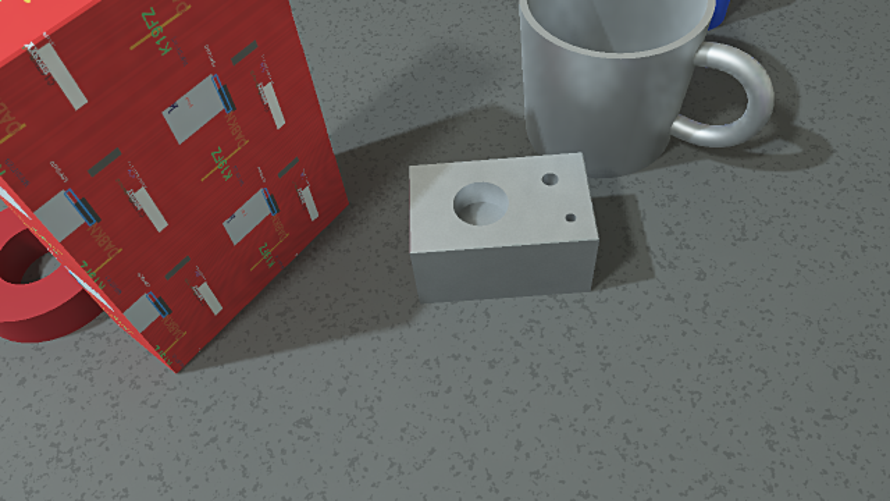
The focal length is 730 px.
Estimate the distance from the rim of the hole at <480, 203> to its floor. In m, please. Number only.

0.013

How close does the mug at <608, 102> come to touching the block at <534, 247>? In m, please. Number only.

0.018

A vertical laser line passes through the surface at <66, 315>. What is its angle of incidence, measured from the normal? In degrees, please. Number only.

90

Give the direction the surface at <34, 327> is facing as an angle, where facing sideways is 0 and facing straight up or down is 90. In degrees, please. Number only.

0

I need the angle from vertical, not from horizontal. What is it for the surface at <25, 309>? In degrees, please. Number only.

90

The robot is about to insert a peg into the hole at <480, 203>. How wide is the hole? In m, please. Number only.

0.022

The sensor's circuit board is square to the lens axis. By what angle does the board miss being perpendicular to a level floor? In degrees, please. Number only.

55

